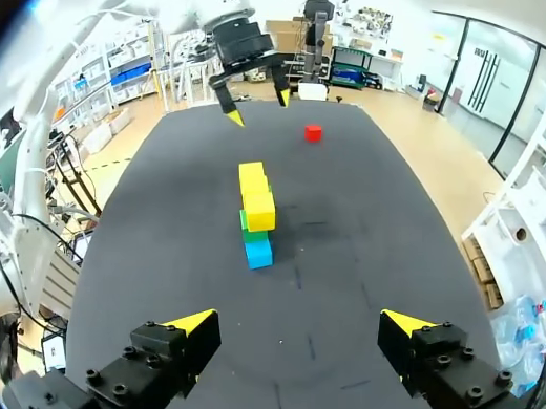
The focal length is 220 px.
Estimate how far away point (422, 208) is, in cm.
38.5
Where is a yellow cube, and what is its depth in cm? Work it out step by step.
Pixel: (259, 203)
Opposite edges: (258, 193), (261, 230)
Size in the image = √((261 − 258)² + (230 − 193)²) = 37 px
Real size ≈ 4.1 cm
Depth = focal length × real size / size in the image = 220 × 4.1 / 37 = 24.4 cm
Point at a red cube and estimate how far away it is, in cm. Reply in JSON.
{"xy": [313, 130], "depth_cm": 46.3}
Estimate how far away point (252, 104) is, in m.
0.596
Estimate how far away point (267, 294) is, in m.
0.264
